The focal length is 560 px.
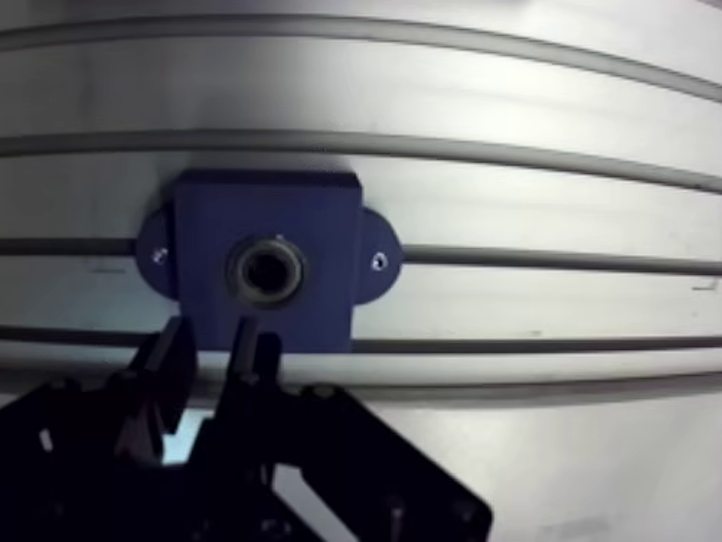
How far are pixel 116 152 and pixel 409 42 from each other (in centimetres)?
13.6

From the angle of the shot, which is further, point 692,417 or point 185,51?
point 692,417

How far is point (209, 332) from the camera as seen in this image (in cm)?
23.4

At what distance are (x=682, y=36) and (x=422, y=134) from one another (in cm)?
14.8

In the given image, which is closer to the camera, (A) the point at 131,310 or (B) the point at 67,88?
(B) the point at 67,88

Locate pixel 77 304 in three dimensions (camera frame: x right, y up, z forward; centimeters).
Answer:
(-14.0, -1.6, 24.7)

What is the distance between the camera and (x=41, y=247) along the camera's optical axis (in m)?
0.238

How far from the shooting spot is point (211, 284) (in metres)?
0.226

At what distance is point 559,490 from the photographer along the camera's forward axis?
322 millimetres

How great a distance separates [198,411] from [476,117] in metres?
0.194

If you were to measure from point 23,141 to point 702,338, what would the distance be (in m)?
0.400

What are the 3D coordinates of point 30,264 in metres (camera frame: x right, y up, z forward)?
(-0.161, 0.004, 0.236)

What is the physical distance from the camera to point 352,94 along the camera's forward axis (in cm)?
22.4

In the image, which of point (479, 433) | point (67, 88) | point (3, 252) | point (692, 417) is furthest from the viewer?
point (692, 417)

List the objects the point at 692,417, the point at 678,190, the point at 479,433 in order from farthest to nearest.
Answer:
the point at 692,417, the point at 479,433, the point at 678,190

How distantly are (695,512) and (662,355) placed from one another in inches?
7.19

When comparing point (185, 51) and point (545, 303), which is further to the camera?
point (545, 303)

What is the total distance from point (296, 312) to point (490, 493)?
18.0 cm

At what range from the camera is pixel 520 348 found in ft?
0.951

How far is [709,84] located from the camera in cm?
24.2

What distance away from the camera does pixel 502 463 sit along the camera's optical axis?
30.4 cm

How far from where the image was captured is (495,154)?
24.7 centimetres

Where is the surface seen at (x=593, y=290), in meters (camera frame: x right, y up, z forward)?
(0.124, -0.010, 0.277)
